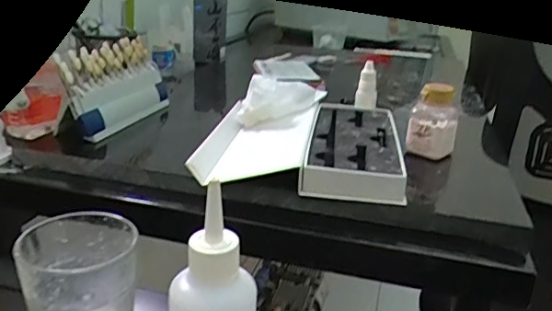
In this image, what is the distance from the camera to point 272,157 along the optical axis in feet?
1.500

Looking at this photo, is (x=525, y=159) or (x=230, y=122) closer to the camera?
(x=230, y=122)

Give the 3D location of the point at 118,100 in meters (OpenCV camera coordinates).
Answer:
(-0.178, -0.062, 0.578)

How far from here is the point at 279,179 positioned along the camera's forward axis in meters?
0.437

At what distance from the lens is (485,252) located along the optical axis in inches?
15.83

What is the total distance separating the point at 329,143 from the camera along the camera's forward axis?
50.4cm

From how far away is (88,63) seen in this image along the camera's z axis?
53.7cm

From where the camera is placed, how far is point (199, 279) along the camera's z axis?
0.266m

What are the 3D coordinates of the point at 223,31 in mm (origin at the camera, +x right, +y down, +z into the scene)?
(-108, -253, 1052)

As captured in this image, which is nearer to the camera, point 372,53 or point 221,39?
point 221,39

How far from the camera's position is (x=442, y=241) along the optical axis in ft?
1.349

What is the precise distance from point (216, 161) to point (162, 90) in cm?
22.3

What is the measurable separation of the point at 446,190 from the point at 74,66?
0.401 metres

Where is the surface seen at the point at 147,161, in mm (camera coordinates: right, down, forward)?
(-168, 8, 674)

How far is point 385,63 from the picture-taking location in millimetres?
1186

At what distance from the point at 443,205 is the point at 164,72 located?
0.562 meters

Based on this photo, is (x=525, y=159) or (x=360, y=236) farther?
(x=525, y=159)

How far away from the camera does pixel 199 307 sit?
0.265 metres

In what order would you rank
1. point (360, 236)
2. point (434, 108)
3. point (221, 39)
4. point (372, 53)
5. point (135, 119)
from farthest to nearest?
1. point (372, 53)
2. point (221, 39)
3. point (135, 119)
4. point (434, 108)
5. point (360, 236)

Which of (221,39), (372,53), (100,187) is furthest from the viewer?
(372,53)

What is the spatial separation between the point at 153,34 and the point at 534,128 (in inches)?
29.56

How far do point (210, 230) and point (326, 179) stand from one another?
174 millimetres
